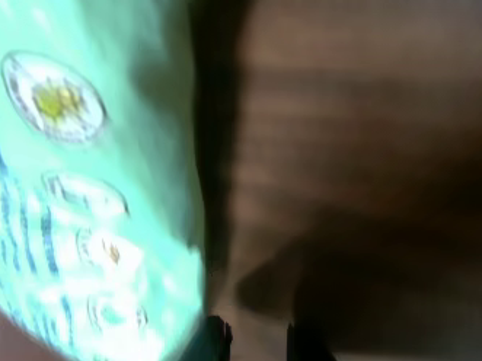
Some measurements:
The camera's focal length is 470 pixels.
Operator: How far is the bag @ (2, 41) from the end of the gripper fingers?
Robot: 2.8 in
